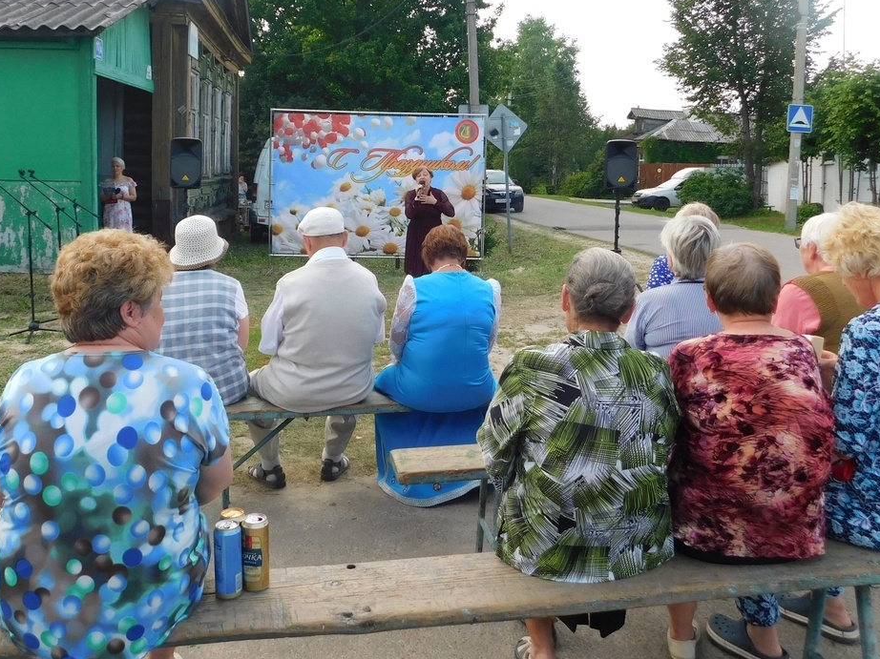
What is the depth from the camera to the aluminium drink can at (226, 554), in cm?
226.6
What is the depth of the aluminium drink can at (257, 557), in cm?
230.7
